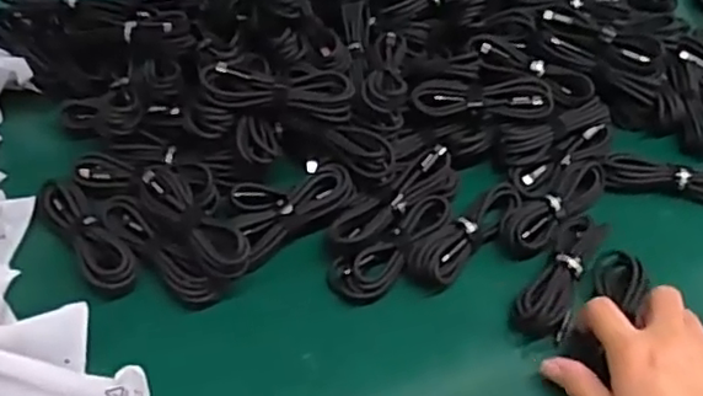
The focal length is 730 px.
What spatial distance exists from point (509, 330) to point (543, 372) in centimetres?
4.7

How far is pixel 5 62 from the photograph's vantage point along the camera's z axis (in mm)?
583

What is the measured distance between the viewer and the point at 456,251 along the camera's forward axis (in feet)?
1.682

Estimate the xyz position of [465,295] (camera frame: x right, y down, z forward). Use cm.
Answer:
(7.9, 6.8, 50.6)

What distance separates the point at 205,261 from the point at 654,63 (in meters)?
0.411

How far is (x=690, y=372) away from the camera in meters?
0.391

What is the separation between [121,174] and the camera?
54.6cm

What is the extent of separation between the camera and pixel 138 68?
594mm

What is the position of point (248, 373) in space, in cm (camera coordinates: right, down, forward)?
(-6.5, 11.1, 46.1)

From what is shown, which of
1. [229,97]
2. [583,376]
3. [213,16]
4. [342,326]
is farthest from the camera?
[213,16]

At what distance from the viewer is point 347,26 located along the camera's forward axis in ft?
2.010

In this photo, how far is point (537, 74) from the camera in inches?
24.56

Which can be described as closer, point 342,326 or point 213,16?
point 342,326

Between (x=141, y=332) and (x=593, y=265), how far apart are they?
31.4 centimetres

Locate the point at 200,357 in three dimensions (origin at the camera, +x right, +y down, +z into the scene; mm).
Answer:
(-97, 103, 467)

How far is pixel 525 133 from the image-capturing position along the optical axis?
1.912ft

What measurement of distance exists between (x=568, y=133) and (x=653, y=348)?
0.235m

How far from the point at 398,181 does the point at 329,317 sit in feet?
0.381

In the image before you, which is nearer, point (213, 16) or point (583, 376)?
point (583, 376)

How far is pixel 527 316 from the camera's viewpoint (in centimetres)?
47.7

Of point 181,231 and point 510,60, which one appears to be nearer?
point 181,231

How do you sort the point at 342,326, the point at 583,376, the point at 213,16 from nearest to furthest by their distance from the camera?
1. the point at 583,376
2. the point at 342,326
3. the point at 213,16

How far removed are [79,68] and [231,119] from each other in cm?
16.9
